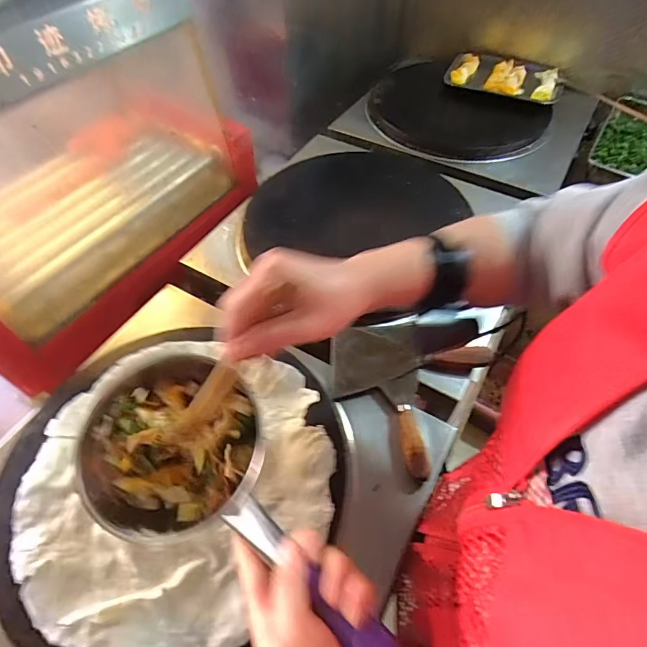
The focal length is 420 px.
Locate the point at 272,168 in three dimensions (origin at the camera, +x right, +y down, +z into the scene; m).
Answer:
(-0.127, -0.389, 1.046)

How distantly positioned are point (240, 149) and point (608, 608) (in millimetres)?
837

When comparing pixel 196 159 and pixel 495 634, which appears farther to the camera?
pixel 196 159

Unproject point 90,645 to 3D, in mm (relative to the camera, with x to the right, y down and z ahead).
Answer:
(-211, 290, 385)

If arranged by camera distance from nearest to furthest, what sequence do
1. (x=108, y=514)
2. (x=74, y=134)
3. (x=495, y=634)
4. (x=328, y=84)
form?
1. (x=495, y=634)
2. (x=108, y=514)
3. (x=74, y=134)
4. (x=328, y=84)

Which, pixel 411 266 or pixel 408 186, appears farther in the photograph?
pixel 408 186

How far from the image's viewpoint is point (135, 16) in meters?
0.56

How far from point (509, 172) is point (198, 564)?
832 millimetres

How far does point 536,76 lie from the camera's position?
3.088 feet

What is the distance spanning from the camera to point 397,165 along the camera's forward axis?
816mm

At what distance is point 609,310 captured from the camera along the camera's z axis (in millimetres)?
222

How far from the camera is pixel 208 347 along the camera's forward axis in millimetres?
568

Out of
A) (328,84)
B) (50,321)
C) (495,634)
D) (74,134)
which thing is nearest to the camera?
(495,634)

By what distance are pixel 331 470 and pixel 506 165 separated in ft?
2.28

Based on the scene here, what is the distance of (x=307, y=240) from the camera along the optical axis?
756mm

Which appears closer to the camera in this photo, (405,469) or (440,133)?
(405,469)

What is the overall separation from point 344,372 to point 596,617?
0.41 meters

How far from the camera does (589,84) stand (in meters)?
0.95

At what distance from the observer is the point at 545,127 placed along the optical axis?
2.812 ft

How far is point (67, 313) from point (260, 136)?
2.019 ft

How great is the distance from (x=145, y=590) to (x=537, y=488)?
1.271 ft

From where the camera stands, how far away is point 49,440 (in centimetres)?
50.6

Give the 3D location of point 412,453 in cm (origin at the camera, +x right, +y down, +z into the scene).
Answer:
(10.8, 15.6, 51.0)
